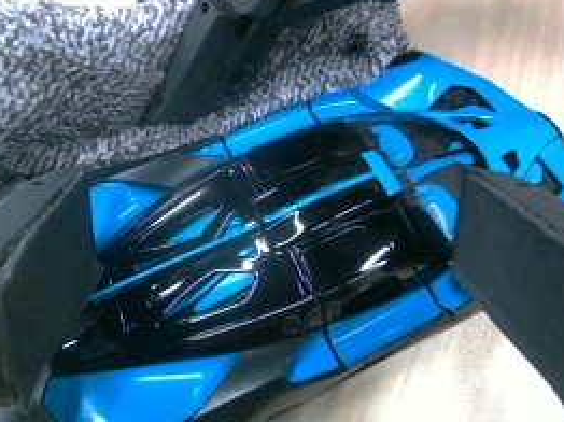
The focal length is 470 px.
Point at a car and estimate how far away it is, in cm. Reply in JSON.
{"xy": [274, 231], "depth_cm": 9.9}
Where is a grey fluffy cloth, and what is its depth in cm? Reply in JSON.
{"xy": [9, 82], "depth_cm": 9.6}
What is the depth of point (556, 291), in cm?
6.7
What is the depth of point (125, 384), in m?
0.089
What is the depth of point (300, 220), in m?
0.100
